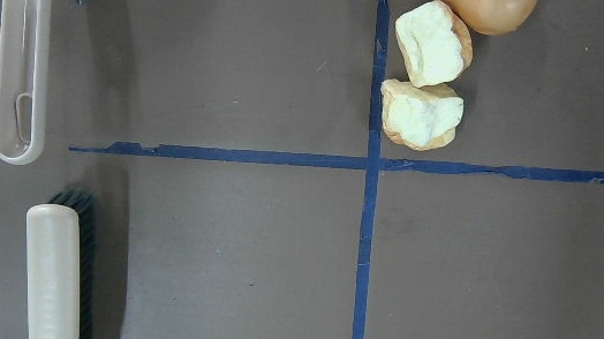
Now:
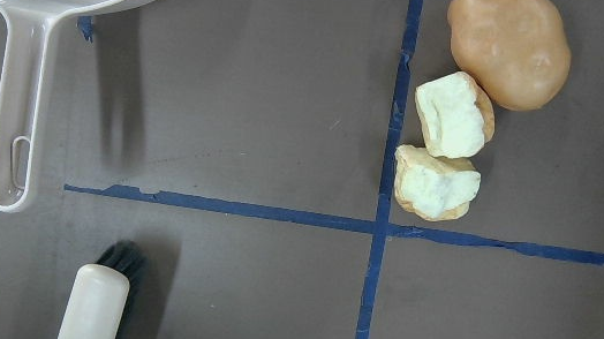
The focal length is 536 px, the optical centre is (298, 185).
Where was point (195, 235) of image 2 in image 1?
[196, 185]
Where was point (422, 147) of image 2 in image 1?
[406, 80]
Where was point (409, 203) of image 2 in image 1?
[397, 134]
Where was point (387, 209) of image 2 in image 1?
[378, 144]
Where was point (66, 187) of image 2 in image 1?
[70, 148]
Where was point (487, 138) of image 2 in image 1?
[466, 63]
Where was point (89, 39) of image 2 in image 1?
[80, 3]
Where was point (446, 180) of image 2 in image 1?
[430, 107]
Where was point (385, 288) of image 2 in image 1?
[382, 221]
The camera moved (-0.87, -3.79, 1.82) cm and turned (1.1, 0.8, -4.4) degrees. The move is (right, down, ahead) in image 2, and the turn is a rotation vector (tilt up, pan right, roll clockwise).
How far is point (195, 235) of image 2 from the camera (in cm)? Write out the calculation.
In image 1: (196, 185)
Lens distortion: small
Without the rotation = (196, 185) rotated by (-1.1, -0.8, 4.4) degrees = (188, 187)
Shift in y = 187 − 235 = -48 px
Pixels from centre = 187 − 185 = 2 px
Depth = (focal length × move down − pixels from centre × move ahead) ÷ shift = (536 × (-3.79) − 2 × 1.82) ÷ (-48) = (-2031.44 − 3.64) ÷ (-48) = -2035.08 ÷ (-48) = 42.4 cm
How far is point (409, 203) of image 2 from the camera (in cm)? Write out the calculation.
In image 1: (397, 134)
Lens distortion: small
Without the rotation = (397, 134) rotated by (-1.1, -0.8, 4.4) degrees = (392, 152)
Shift in y = 152 − 203 = -51 px
Pixels from centre = 152 − 185 = -33 px
Depth = (focal length × move down − pixels from centre × move ahead) ÷ shift = (536 × (-3.79) − (-33) × 1.82) ÷ (-51) = (-2031.44 − (-60.06)) ÷ (-51) = -1971.38 ÷ (-51) = 38.7 cm
